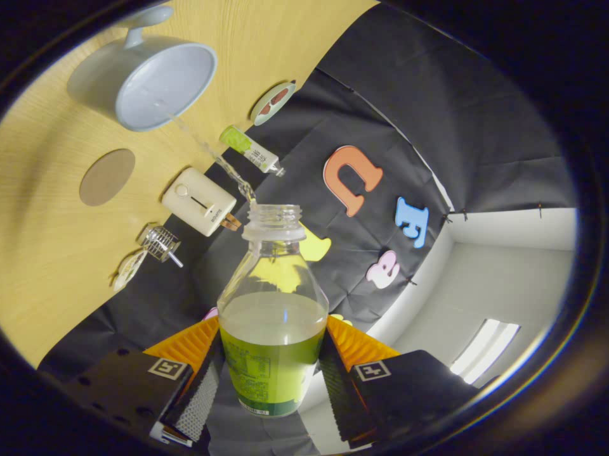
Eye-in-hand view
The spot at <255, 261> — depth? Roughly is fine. 100 mm
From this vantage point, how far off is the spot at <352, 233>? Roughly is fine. 971 mm
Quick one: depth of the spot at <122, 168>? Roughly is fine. 211 mm
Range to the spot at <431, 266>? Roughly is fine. 1233 mm
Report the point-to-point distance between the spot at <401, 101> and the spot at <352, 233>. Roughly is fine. 798 mm
